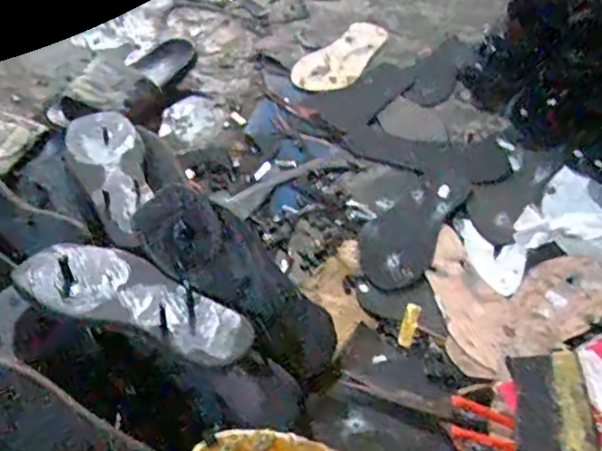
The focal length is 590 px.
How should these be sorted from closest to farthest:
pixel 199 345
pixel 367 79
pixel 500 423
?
pixel 199 345 → pixel 500 423 → pixel 367 79

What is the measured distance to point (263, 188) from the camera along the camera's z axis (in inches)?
30.51

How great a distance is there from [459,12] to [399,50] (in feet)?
0.606

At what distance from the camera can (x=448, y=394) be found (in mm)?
592

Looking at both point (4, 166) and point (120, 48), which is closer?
point (4, 166)

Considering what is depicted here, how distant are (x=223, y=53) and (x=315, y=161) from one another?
28.0 centimetres

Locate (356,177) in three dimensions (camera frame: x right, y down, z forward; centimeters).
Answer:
(7.6, -6.6, 80.5)

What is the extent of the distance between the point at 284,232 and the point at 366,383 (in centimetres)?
22.4

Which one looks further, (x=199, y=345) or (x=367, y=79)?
(x=367, y=79)

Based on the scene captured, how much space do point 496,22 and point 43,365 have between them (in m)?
0.888

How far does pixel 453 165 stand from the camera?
83.6 cm

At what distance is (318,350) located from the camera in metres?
0.574

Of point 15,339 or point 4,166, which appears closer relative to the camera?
point 15,339

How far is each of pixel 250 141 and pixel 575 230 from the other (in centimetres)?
44.7

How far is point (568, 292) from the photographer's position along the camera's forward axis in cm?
69.4

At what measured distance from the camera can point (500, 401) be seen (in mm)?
580

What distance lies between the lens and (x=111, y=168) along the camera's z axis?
2.246 ft

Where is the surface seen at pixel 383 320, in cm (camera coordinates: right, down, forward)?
(9.2, 10.6, 65.7)

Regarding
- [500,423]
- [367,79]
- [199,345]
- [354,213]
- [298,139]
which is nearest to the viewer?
[199,345]

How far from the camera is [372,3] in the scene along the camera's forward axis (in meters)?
1.100

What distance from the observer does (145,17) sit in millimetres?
1006

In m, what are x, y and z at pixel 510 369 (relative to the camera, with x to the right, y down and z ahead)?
(0.215, 0.147, 0.603)

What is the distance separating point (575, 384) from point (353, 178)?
14.59 inches
